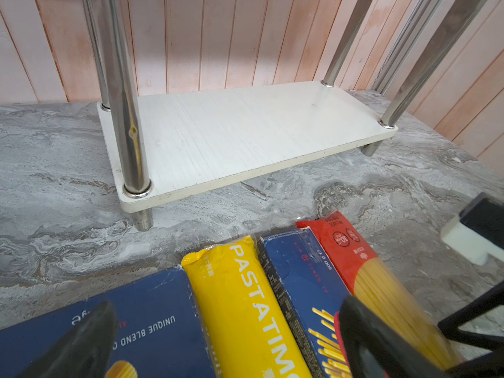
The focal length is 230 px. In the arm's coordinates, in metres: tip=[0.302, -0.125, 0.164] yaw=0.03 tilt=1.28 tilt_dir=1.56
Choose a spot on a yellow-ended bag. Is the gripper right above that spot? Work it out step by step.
Yellow-ended bag: at (255, 346)
Where the gripper would land: (209, 358)
Gap right in the picture ≈ 0.043 m
Gap up in the picture ≈ 0.018 m
Picture right, in the arm's axes = (cos(yaw), sin(yaw)) = (cos(0.03), sin(0.03)) = (1.000, 0.030)
Picture up, in the arm's axes = (-sin(yaw), cos(yaw)) = (-0.030, 1.000)
Move = gap right * picture right + gap up * picture up = 0.043 * (1.000, 0.030) + 0.018 * (-0.030, 1.000) = (0.042, 0.019) m
Target = tip + move = (0.302, -0.125) + (0.042, 0.019) = (0.344, -0.106) m
Length of the move = sqrt(0.042^2 + 0.019^2) = 0.046 m
Lined up (within 0.02 m)? 0.046 >= 0.02, so no
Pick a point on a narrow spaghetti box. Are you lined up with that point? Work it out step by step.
Narrow spaghetti box: at (309, 289)
Where the gripper would land: (209, 358)
Gap right in the picture ≈ 0.100 m
Gap up in the picture ≈ 0.061 m
Picture right, in the arm's axes = (cos(yaw), sin(yaw)) = (cos(0.03), sin(0.03)) = (1.000, 0.030)
Picture up, in the arm's axes = (-sin(yaw), cos(yaw)) = (-0.030, 1.000)
Move = gap right * picture right + gap up * picture up = 0.100 * (1.000, 0.030) + 0.061 * (-0.030, 1.000) = (0.098, 0.064) m
Target = tip + move = (0.302, -0.125) + (0.098, 0.064) = (0.400, -0.061) m
Length of the move = sqrt(0.098^2 + 0.064^2) = 0.117 m
Lined up (within 0.02 m)? 0.117 >= 0.02, so no
